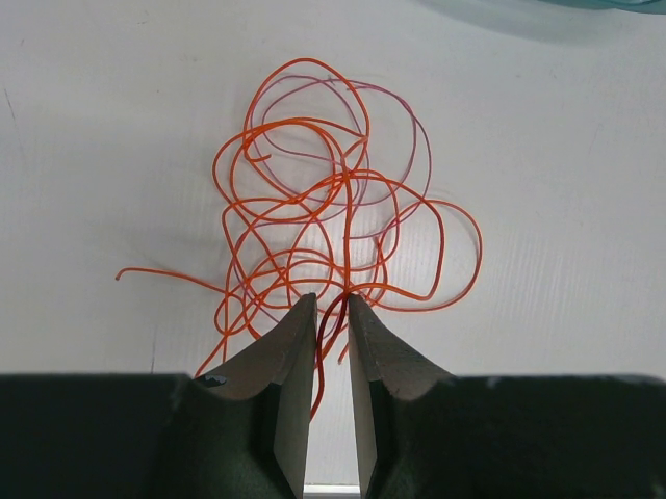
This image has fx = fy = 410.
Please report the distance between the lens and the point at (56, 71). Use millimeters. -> ~229 millimeters.
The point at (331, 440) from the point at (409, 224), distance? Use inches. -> ~6.2 inches.
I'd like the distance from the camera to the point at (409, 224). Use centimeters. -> ~27.8 centimeters.
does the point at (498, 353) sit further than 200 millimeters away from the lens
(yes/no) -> Yes.
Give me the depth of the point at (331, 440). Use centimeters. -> ~28.1 centimeters.
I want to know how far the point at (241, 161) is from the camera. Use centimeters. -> ~25.3 centimeters.
